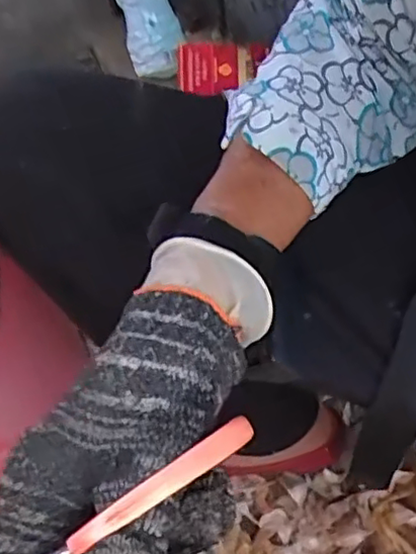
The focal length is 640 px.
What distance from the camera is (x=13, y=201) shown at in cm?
37.6

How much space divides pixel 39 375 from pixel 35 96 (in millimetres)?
272

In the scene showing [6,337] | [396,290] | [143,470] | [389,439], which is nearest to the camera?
[143,470]

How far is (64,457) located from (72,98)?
22.7cm

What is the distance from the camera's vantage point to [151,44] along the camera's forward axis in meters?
0.774

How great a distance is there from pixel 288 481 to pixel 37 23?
2.155ft

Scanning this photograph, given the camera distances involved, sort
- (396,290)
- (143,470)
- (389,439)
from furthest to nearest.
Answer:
(389,439) → (396,290) → (143,470)

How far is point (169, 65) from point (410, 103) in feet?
1.584

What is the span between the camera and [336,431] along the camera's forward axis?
1.982ft

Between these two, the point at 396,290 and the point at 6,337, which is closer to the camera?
the point at 396,290

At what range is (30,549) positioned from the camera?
0.213 metres

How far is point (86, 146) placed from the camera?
0.379m

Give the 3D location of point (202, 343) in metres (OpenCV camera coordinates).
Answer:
(-0.001, 0.025, 0.235)

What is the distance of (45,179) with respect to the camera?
37.6 centimetres

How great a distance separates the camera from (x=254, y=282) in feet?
0.846

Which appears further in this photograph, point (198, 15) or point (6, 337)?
point (198, 15)

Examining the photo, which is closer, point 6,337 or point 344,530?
point 6,337

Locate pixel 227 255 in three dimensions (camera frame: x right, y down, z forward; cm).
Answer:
(0.8, -0.8, 25.7)

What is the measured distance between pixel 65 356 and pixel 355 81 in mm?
363

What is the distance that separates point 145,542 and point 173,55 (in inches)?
26.28

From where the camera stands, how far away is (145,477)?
209 mm

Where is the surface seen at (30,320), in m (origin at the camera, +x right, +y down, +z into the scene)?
(-0.141, 0.036, 0.527)

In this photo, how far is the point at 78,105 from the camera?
377 millimetres
